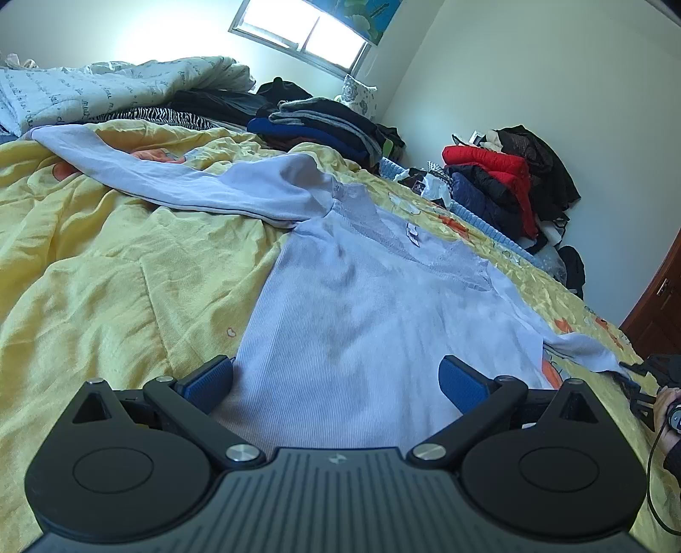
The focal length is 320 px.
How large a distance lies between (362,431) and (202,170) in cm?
36.1

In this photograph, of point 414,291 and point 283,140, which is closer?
point 414,291

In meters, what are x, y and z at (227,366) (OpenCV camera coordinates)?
(-0.048, 0.037, 0.132)

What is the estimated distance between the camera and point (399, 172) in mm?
1017

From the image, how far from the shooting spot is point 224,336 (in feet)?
0.524

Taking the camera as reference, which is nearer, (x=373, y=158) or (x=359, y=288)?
(x=359, y=288)

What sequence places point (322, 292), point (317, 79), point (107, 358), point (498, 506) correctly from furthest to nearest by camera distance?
point (317, 79), point (322, 292), point (107, 358), point (498, 506)

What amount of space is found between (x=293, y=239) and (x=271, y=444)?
0.600 ft

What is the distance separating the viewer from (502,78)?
189.5cm

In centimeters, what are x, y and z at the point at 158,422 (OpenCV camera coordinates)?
(-5.5, 4.3, 8.1)

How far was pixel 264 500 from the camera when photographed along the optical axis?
0.046m

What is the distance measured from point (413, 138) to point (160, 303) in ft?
9.173

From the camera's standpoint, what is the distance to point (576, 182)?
1702 mm

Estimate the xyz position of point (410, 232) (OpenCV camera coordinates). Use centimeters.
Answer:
(10.4, -7.1, 44.0)

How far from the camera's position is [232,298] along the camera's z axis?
0.181m

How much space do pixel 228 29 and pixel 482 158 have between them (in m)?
1.686

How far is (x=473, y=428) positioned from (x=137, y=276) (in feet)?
0.591

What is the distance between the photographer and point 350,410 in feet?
0.497

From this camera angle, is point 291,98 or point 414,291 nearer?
point 414,291

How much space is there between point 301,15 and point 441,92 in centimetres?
135.2

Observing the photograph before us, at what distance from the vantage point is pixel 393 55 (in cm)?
224.2

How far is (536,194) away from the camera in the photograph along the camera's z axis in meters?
1.546

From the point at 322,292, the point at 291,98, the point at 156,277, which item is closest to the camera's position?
the point at 156,277
